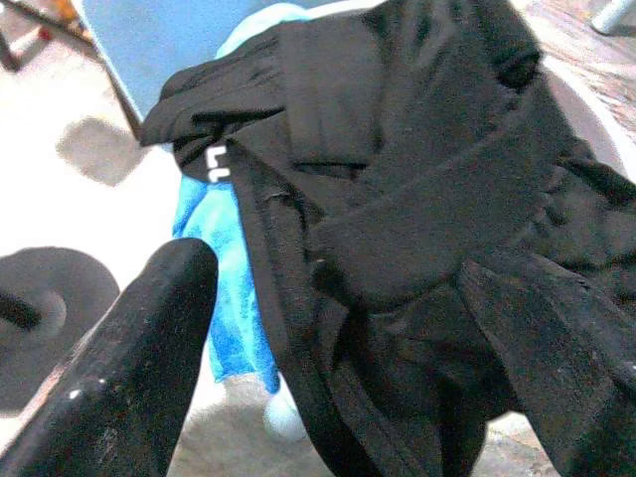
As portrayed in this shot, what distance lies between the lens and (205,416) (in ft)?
2.257

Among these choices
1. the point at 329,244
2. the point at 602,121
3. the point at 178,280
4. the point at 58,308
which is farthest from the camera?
the point at 58,308

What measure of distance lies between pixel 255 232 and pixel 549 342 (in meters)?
0.130

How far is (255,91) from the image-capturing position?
209 millimetres

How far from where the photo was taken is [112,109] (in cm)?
91.1

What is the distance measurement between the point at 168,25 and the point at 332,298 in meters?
0.250

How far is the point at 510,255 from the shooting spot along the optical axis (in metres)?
0.089

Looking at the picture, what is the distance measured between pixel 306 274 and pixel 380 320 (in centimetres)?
3.5

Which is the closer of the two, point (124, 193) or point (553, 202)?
point (553, 202)

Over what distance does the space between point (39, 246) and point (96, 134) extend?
0.278 metres

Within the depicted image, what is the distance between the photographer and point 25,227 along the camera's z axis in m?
0.775

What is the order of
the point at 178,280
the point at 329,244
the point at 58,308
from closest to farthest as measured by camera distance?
the point at 178,280 < the point at 329,244 < the point at 58,308

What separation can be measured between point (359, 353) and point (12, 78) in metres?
1.103

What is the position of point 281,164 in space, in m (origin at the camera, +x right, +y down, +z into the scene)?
(-0.018, -0.034, 0.183)

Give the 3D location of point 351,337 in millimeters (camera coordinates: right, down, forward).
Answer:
(13, 40, 163)

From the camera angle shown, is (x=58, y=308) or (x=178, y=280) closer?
(x=178, y=280)

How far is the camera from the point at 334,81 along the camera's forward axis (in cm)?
19.7

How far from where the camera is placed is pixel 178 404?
7.4cm

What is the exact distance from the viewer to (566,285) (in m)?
0.072

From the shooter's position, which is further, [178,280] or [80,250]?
[80,250]

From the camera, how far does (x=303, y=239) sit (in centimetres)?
17.4

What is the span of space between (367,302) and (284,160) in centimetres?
7.4

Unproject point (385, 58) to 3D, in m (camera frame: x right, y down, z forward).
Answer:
(0.032, -0.089, 0.197)
